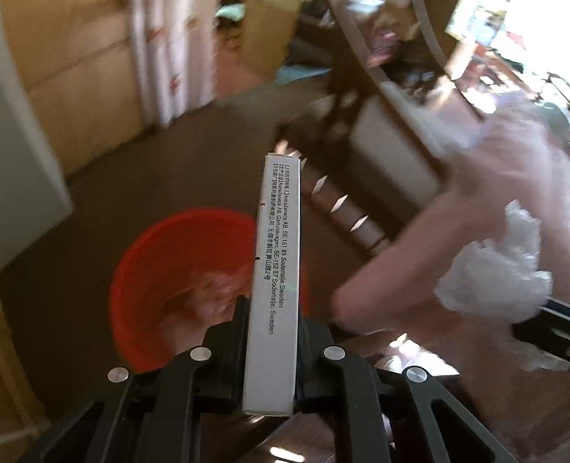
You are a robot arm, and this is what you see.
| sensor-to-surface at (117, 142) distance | 1.171 m |
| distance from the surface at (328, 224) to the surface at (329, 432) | 0.632 m |
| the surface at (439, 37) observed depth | 1.581 m |
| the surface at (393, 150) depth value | 0.563 m |
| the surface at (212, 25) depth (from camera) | 1.080 m |
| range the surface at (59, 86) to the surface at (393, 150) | 1.274 m |
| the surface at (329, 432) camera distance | 0.646 m |
